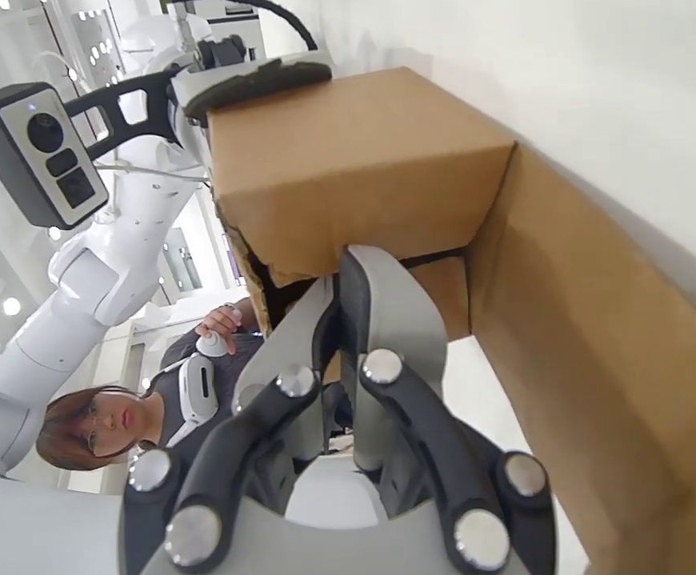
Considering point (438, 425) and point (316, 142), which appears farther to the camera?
point (316, 142)

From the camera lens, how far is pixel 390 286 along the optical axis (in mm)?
99

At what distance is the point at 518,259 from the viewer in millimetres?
110

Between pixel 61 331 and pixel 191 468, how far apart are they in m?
0.526

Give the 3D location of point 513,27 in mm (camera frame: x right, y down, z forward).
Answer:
(41, -64, 88)

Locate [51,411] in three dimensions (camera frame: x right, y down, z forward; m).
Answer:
(-0.660, 0.274, 0.830)

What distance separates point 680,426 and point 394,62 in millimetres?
160

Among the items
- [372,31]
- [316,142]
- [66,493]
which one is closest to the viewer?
[316,142]

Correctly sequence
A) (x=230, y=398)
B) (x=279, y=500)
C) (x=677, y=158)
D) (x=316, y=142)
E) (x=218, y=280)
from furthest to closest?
(x=218, y=280)
(x=230, y=398)
(x=316, y=142)
(x=279, y=500)
(x=677, y=158)

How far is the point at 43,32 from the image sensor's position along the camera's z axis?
225.73 inches

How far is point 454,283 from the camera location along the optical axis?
0.145 metres

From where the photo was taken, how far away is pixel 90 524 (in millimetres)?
405

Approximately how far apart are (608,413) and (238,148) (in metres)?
0.124

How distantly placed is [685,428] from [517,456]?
0.108 ft

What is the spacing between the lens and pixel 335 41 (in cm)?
23.1

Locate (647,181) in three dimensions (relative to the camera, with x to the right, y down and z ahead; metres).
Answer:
(0.055, -0.020, 0.066)

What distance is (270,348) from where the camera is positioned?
98 millimetres

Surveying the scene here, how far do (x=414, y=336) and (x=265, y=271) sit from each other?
59 mm

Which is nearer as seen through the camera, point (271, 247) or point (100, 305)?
point (271, 247)

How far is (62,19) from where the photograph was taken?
5707 mm

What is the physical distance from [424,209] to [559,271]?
42 mm

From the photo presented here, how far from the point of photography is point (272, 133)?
12.0cm

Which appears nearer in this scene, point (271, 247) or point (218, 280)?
point (271, 247)
